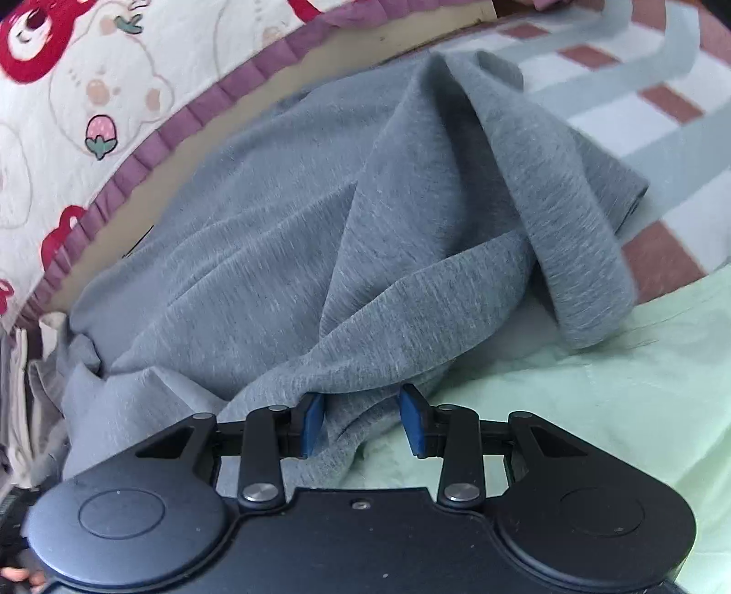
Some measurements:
Which sits closer to the camera, the pale green sheet at (571,411) or the spot at pixel (286,449), in this frame? The spot at pixel (286,449)
I want to know how far the spot at pixel (439,347) is from the camera. 12.4 centimetres
Please report the distance between the lens and the purple frill at (219,106). 38.2 centimetres
If you measured straight from the purple frill at (219,106) to the pale green sheet at (571,411) with a ruler, what would you get? 51.5 centimetres
Is the camera more than 10 centimetres away from the spot at pixel (537,441)? No
Tell me the distance between the spot at pixel (156,499) and the spot at pixel (608,292). 17.7 centimetres
Looking at this photo, what's the depth of the spot at pixel (608,292)? 12.8 centimetres
